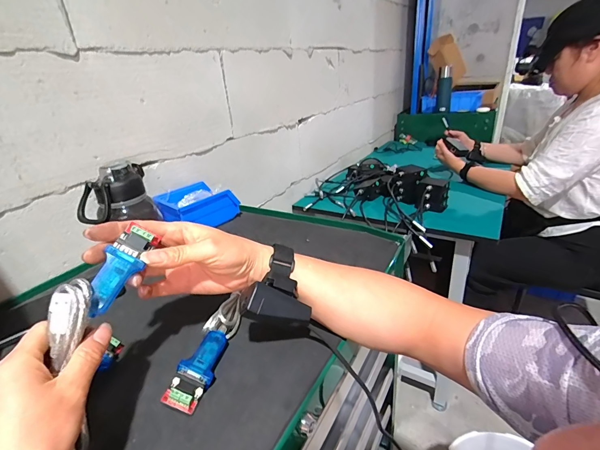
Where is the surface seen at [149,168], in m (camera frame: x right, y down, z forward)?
(-0.302, -0.115, 0.652)

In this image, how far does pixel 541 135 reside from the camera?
4.014 ft

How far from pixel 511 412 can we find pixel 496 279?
1.013 metres

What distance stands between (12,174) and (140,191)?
0.167 metres

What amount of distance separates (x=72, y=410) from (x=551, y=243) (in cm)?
128.6

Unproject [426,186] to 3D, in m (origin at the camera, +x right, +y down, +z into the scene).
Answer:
(0.372, -0.114, 0.951)

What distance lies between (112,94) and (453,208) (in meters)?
0.910

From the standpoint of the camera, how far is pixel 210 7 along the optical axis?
0.724 metres

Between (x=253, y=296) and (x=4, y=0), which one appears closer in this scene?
(x=253, y=296)

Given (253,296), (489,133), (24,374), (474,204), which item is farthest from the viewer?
(489,133)

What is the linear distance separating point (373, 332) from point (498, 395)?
11.9 centimetres

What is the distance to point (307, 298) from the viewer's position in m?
0.353

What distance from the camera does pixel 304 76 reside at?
1068 millimetres

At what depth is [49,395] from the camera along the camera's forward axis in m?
0.212

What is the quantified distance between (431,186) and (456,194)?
0.189 m

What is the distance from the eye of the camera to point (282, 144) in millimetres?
1040

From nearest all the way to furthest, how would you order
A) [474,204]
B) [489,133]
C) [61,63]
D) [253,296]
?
[253,296], [61,63], [474,204], [489,133]

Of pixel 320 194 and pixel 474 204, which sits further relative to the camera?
pixel 320 194

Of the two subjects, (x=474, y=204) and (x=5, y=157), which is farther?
(x=474, y=204)

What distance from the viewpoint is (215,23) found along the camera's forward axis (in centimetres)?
74.4

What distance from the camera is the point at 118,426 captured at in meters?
0.297

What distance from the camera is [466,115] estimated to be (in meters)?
1.601

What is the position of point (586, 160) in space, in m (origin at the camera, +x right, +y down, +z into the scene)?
(0.769, -0.172, 0.869)
